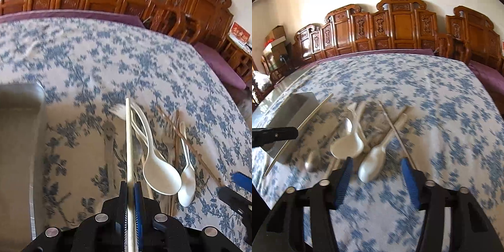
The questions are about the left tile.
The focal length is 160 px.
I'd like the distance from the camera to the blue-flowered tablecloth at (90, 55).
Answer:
Maybe 0.353 m.
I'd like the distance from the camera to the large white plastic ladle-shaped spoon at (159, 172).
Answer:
Maybe 0.207 m.
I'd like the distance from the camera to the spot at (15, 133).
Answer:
Maybe 0.191 m.
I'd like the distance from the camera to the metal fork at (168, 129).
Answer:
Maybe 0.282 m.
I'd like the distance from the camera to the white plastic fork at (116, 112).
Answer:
Maybe 0.266 m.
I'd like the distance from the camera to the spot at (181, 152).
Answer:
Maybe 0.261 m.
